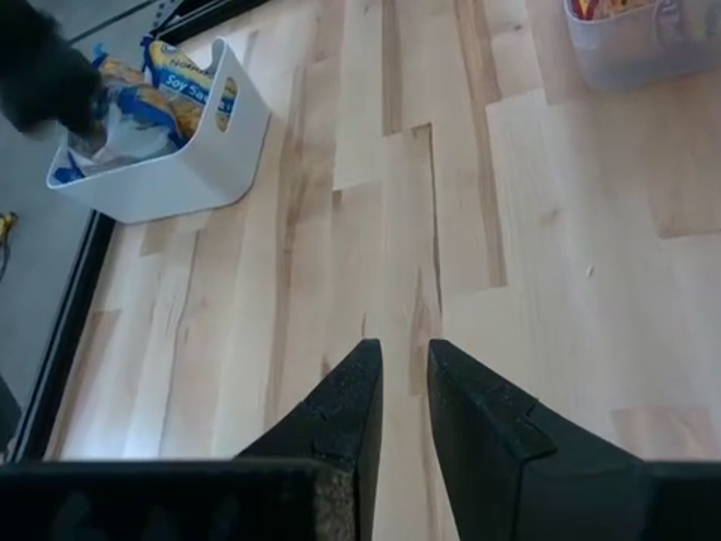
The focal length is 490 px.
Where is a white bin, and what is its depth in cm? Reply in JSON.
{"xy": [197, 179], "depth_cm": 40.9}
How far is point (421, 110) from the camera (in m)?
0.405
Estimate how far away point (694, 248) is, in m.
0.268
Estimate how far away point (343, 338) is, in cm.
34.1
